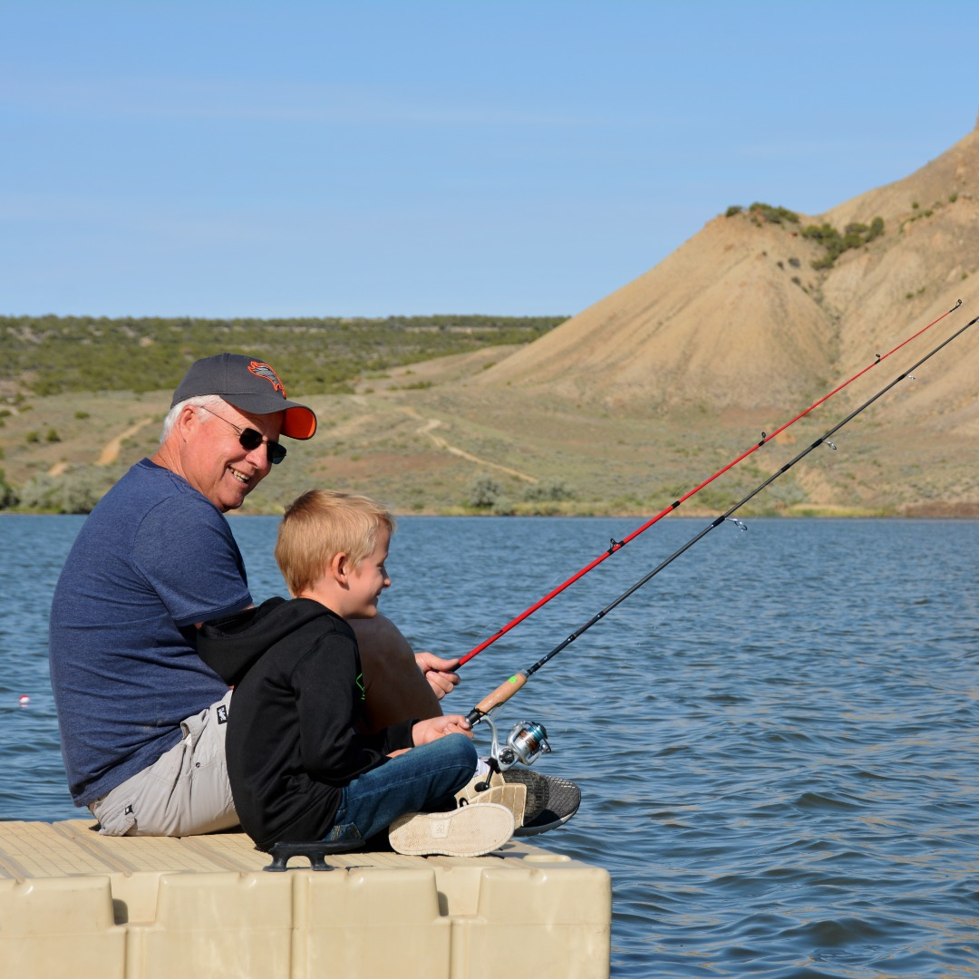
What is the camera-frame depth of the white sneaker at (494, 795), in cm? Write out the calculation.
Edge pixels: (457, 793), (523, 823)
Real size parallel to the image plane ≈ 21.7 cm
Size in the image = √((523 − 457)² + (823 − 793)²) = 72 px
Focal length ≈ 1480 px
Distance = focal length × real size / size in the image = 1480 × 21.7 / 72 = 446.1 cm
